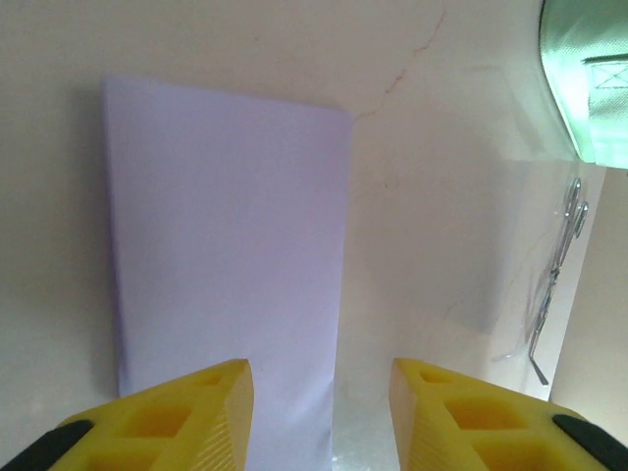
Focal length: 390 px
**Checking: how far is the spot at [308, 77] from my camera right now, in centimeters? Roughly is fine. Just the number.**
14

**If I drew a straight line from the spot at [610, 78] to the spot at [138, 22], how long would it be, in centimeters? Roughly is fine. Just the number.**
32

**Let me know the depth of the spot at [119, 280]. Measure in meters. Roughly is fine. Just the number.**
0.11

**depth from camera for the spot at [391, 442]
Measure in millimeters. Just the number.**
256

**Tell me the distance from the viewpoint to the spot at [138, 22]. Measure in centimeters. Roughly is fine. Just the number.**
10

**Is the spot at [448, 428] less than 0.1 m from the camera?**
Yep.

